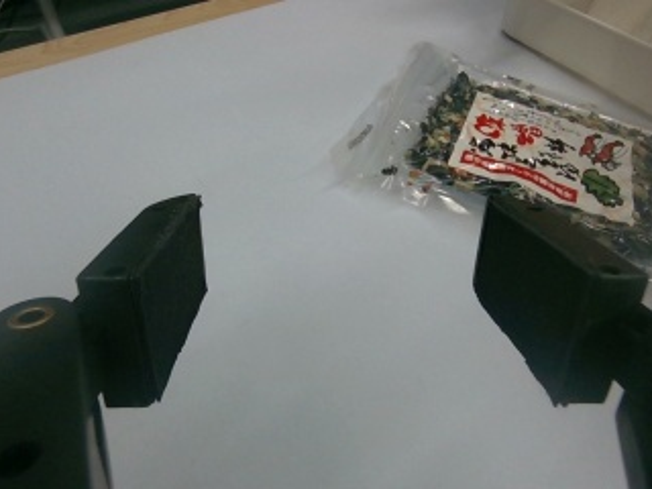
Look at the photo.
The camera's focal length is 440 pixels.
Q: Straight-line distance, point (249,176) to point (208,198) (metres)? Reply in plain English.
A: The segment joining point (249,176) and point (208,198) has a length of 0.03 metres.
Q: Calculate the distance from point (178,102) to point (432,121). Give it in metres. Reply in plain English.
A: The straight-line distance between point (178,102) and point (432,121) is 0.19 metres.
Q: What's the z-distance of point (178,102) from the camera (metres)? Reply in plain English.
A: In this image, the depth of point (178,102) is roughly 0.34 metres.
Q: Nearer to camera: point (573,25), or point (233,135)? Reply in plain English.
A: In the comparison between point (573,25) and point (233,135), the closer to the camera is point (233,135).
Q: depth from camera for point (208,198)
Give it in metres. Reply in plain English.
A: Point (208,198) is at a depth of 0.28 metres.
